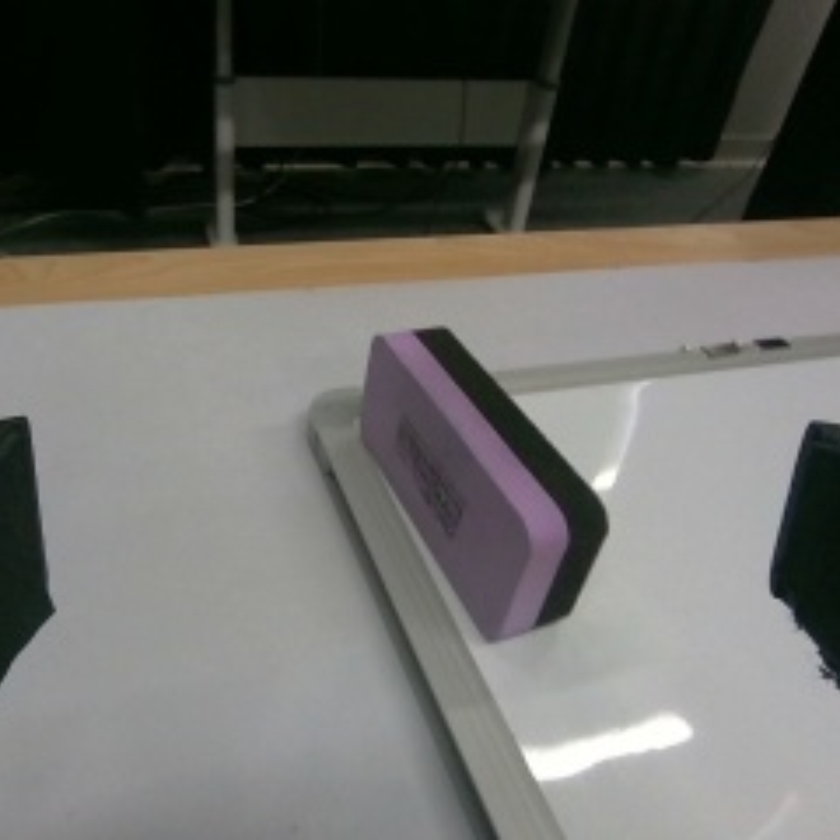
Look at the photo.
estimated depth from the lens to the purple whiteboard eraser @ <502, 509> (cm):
21.5
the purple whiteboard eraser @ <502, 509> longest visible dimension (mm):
109
